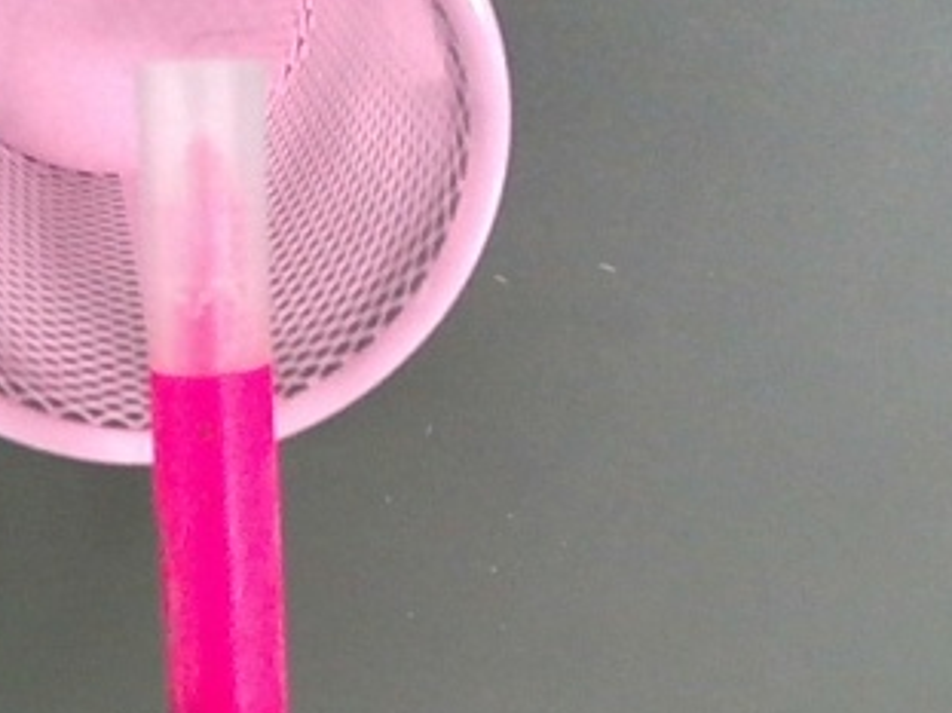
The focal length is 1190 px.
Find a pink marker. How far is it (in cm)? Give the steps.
Location: (197, 188)
Edge pixels: (159, 568), (278, 563)
Span in the image = √((278 − 159)² + (568 − 563)²) = 119 px
Real span ≈ 1.4 cm
Distance = focal length × real span ÷ span in the image = 1190 × 1.4 ÷ 119 = 14.0 cm
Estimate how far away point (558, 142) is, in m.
0.27
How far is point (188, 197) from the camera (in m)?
0.13
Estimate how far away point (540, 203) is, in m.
0.27
